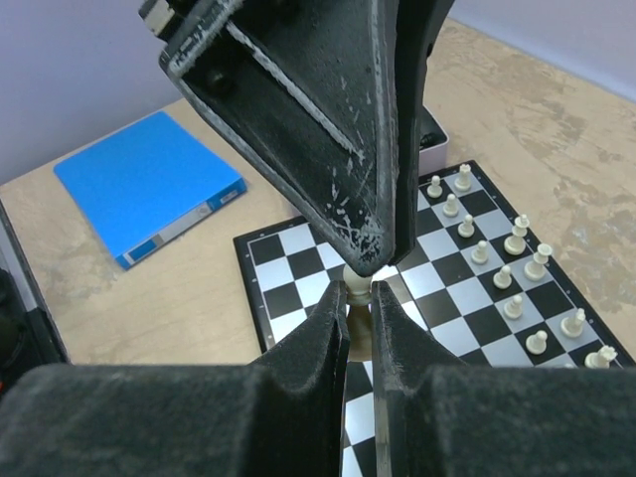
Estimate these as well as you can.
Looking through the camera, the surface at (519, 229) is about 37.7 centimetres away.
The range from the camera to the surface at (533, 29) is 62.8 centimetres.
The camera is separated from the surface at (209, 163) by 53.8 centimetres.
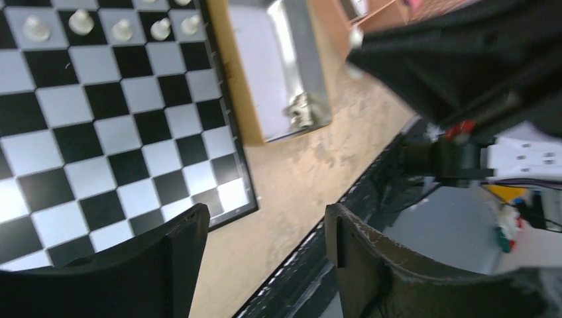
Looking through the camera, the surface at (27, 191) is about 22.8 centimetres away.
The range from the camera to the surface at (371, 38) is 18.7 centimetres.
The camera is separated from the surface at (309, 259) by 41.8 centimetres.
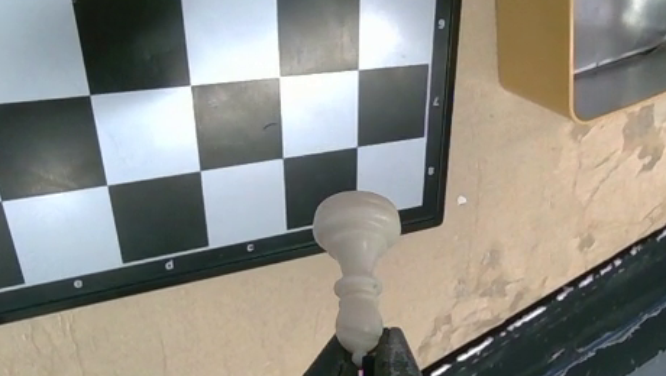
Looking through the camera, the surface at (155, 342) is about 27.4 centimetres away.
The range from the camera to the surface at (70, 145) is 21.3 centimetres.
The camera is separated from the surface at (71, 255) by 22.7 centimetres.
